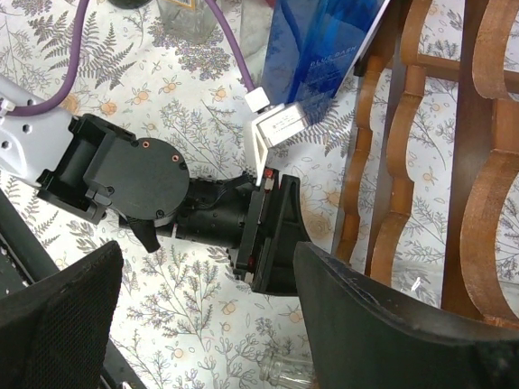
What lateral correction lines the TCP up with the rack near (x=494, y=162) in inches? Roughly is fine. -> Right by 5 in
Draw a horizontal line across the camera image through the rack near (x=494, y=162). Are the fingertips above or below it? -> Below
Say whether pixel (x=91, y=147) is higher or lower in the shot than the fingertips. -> Higher
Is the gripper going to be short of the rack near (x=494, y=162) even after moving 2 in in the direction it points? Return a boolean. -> False
